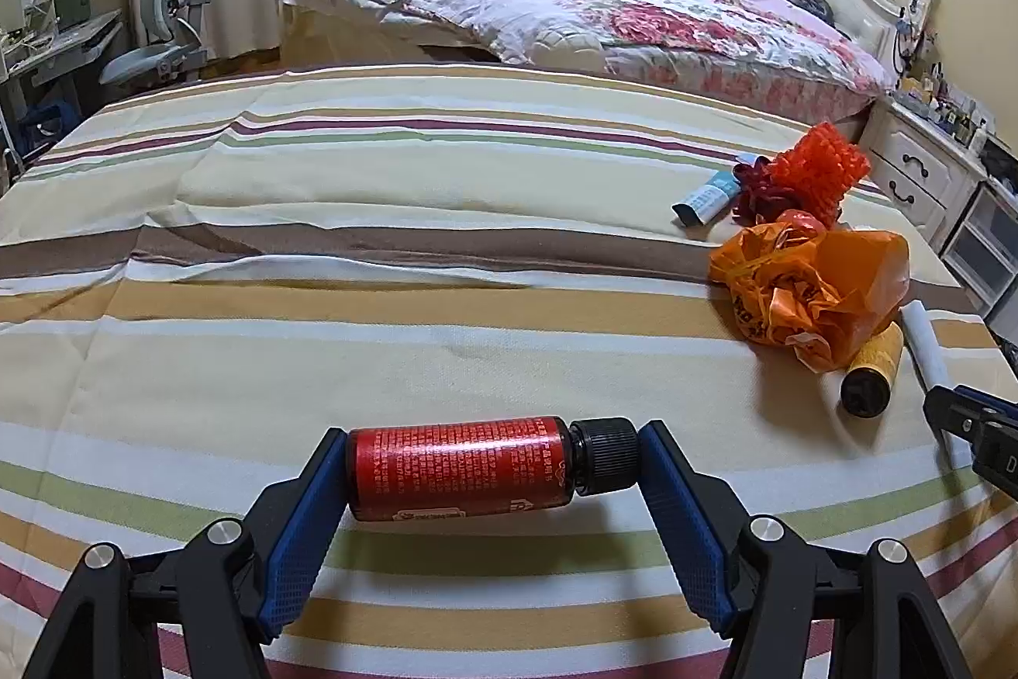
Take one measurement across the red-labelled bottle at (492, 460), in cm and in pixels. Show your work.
Physical span ≈ 2.2 cm
Endpoints: (489, 421), (496, 513)
Apparent span = sqrt((496 - 489)^2 + (513 - 421)^2) = 92 px
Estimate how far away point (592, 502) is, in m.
0.130
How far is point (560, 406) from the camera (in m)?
0.152
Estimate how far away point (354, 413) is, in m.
0.143
